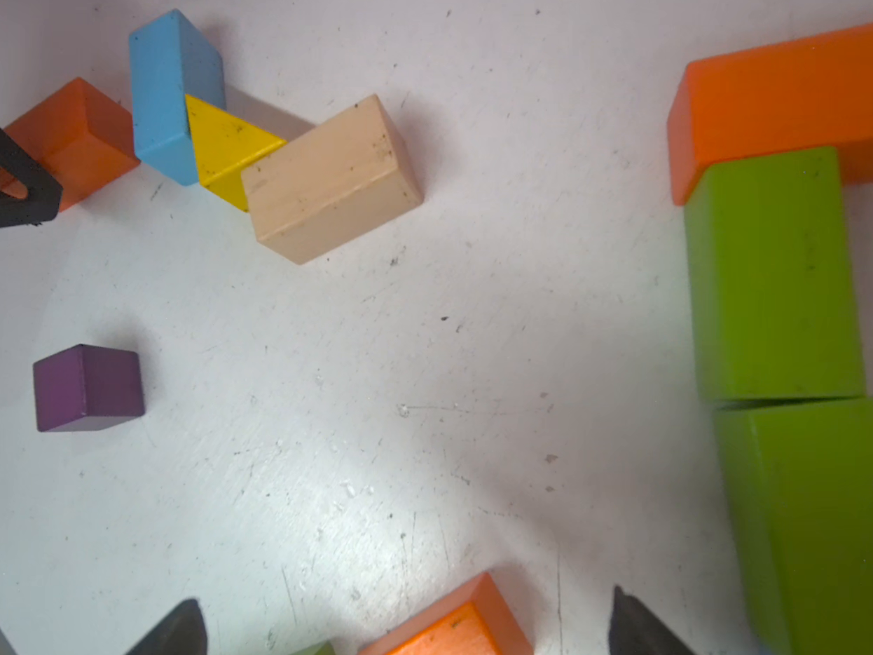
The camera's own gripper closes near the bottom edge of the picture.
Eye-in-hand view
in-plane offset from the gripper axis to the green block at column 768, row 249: right: 9.5 centimetres and up: 5.5 centimetres
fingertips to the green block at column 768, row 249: 12.7 centimetres
